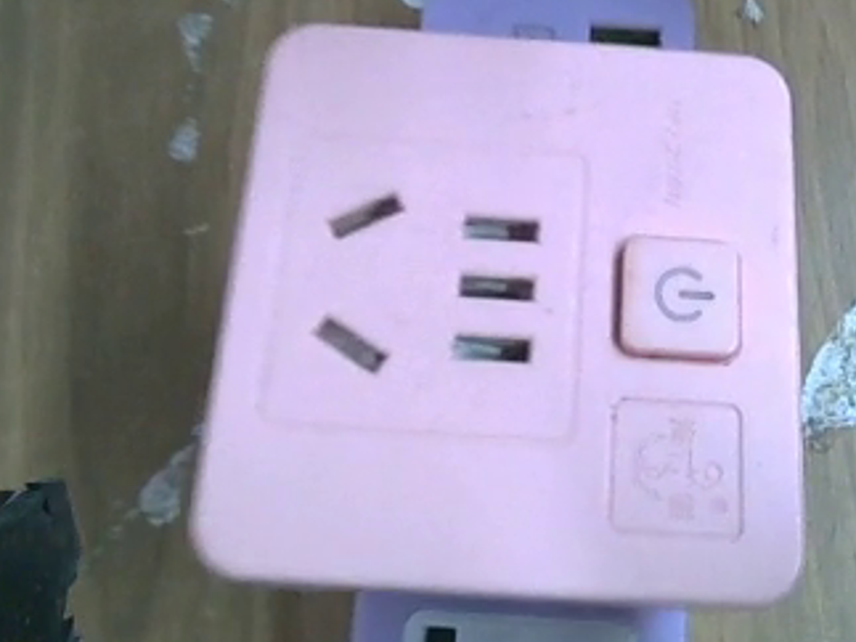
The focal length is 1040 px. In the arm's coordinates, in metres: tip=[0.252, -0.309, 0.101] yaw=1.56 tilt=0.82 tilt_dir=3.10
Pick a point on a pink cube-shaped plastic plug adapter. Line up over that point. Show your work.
Pink cube-shaped plastic plug adapter: pixel (499, 314)
Spot straight below the gripper: (555, 552)
Offset right in the picture ≈ -0.005 m
Offset up in the picture ≈ 0.023 m
Picture right, in the arm's axes = (cos(yaw), sin(yaw)) = (cos(1.56), sin(1.56)) = (0.011, 1.000)
Picture up, in the arm's axes = (-sin(yaw), cos(yaw)) = (-1.000, 0.011)
Move = offset right × picture right + offset up × picture up = -0.005 × (0.011, 1.000) + 0.023 × (-1.000, 0.011) = (-0.023, -0.005) m
Goal = tip + move = (0.252, -0.309) + (-0.023, -0.005) = (0.229, -0.314) m
Length of the move = √((-0.023)² + (-0.005)²) = 0.024 m
Lined up already (within 0.02 m)? 0.024 ≥ 0.02, so no
